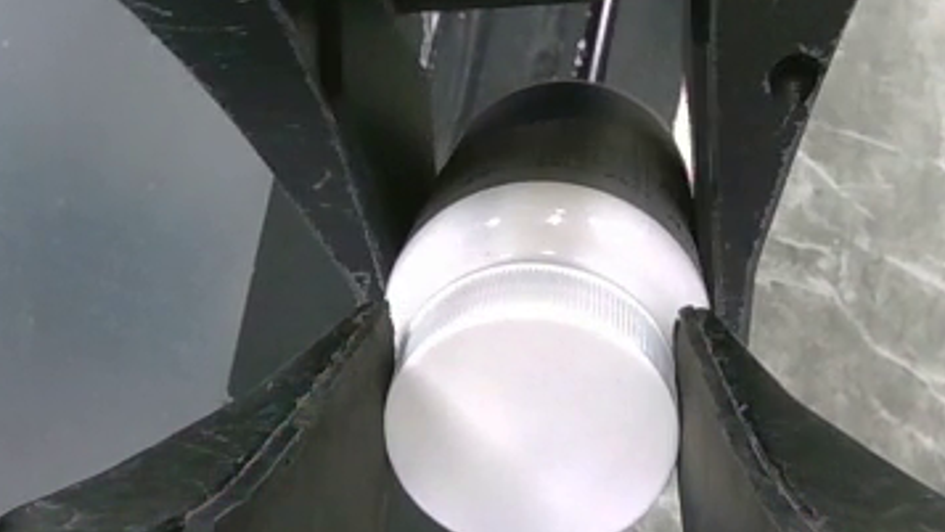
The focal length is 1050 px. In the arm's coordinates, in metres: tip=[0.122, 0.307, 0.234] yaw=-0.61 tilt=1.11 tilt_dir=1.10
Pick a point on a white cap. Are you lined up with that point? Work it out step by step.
White cap: at (533, 395)
Going straight down, the gripper lands at: (535, 332)
Offset right in the picture: about 0.005 m
Offset up in the picture: about -0.010 m
Picture right, in the arm's axes = (cos(yaw), sin(yaw)) = (cos(-0.61), sin(-0.61)) = (0.820, -0.573)
Picture up, in the arm's axes = (-sin(yaw), cos(yaw)) = (0.573, 0.820)
Move = offset right * picture right + offset up * picture up = 0.005 * (0.820, -0.573) + (-0.010) * (0.573, 0.820) = (-0.002, -0.011) m
New position = tip + move = (0.122, 0.307) + (-0.002, -0.011) = (0.120, 0.296) m
Length of the move = sqrt((-0.002)^2 + (-0.011)^2) = 0.011 m
Lined up (within 0.02 m)? 0.011 < 0.02, so yes
